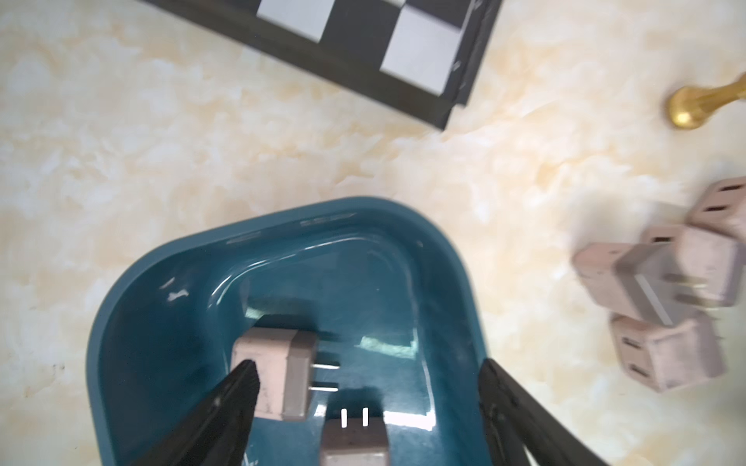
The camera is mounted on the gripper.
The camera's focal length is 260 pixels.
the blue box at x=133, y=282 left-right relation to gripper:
left
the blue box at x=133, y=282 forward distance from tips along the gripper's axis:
2.6 centimetres
